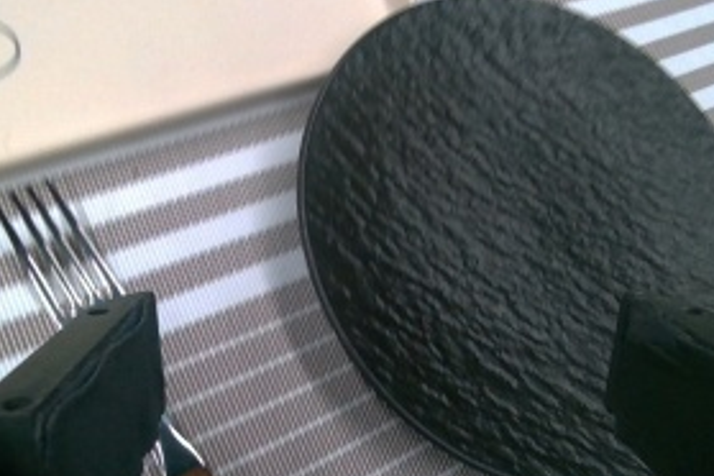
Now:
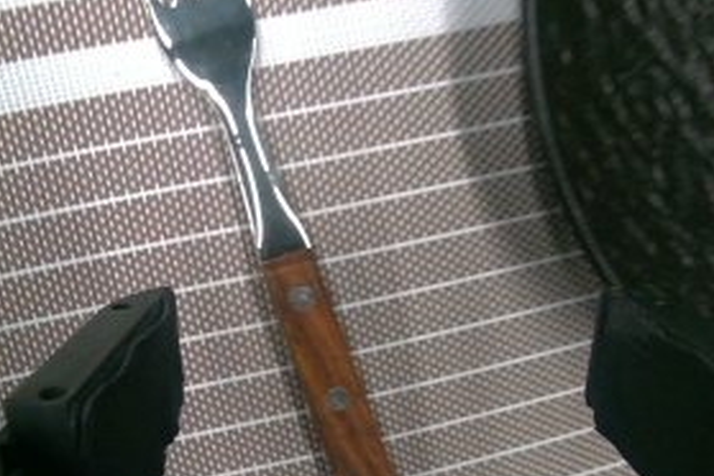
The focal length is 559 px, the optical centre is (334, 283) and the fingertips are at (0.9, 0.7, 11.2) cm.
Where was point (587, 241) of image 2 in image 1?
[399, 409]
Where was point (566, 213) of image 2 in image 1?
[377, 392]
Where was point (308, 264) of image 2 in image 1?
out of view
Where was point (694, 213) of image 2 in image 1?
[468, 368]
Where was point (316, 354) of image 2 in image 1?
out of view
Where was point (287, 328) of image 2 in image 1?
out of view
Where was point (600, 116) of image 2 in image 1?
[381, 322]
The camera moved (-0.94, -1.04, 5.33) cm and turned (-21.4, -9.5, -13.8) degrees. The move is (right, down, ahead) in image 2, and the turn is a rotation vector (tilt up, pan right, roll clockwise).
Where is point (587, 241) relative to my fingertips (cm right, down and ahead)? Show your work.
Match in image 1: (399, 409)
Lens distortion: small
Corrected for the turn = (399, 409) rotated by (21.4, 9.5, 13.8) degrees = (486, 223)
Disparity in x = 486 − 587 = -101 px
Pixels from centre = 486 − 334 = 152 px
Depth = (focal length × move right − pixels from centre × move ahead) / disparity = (559 × (-0.94) − 152 × 5.33) / (-101) = (-525.46 − 810.16) / (-101) = -1335.62 / (-101) = 13.2 cm
Right of the camera = (x − centre x) × depth / focal length = (587 − 334) × 13.2 / 559 = 6.0 cm
Down from the camera = (y − centre y) × depth / focal length = (241 − 283) × 13.2 / 559 = -1.0 cm
From the fingertips = (right, down, depth) − fingertips = (6.0, -1.0, 13.2) − (0.9, 0.7, 11.2) = (5.1, -1.7, 2.0) cm
Between the fingers? no
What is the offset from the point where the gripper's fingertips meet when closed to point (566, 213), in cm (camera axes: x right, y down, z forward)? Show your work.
Match in image 1: (377, 392)
Lens distortion: small
Corrected for the turn = (377, 392) rotated by (21.4, 9.5, 13.8) degrees = (469, 201)
Disparity in x = 469 − 566 = -97 px
Pixels from centre = 469 − 334 = 135 px
Depth = (focal length × move right − pixels from centre × move ahead) / disparity = (559 × (-0.94) − 135 × 5.33) / (-97) = (-525.46 − 719.55) / (-97) = -1245.01 / (-97) = 12.8 cm
Right of the camera = (x − centre x) × depth / focal length = (566 − 334) × 12.8 / 559 = 5.3 cm
Down from the camera = (y − centre y) × depth / focal length = (213 − 283) × 12.8 / 559 = -1.6 cm
From the fingertips = (right, down, depth) − fingertips = (5.3, -1.6, 12.8) − (0.9, 0.7, 11.2) = (4.4, -2.3, 1.6) cm
Between the fingers? no
